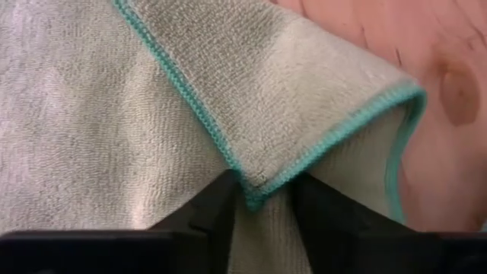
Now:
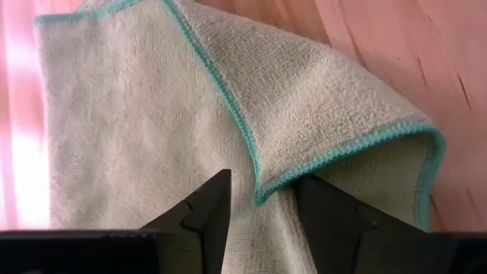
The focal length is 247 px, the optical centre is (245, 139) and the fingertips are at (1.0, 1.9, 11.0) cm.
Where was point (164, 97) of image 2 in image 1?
[83, 47]
